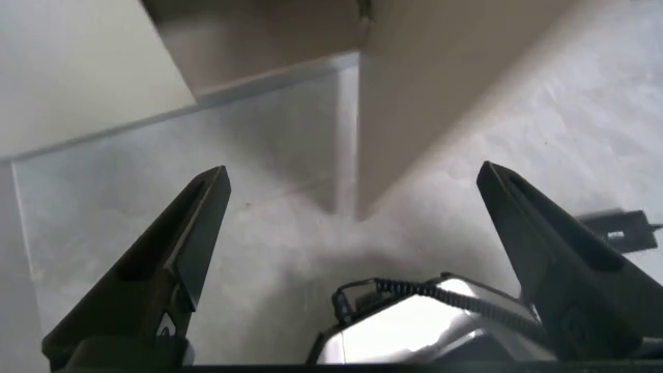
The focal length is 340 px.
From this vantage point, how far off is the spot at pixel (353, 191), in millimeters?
799 mm.

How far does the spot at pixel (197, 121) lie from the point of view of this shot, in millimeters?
796 mm.

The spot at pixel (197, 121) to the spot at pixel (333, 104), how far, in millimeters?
331 mm.

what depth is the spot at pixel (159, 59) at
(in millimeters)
558 mm.

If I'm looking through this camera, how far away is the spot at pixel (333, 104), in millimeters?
843 mm.

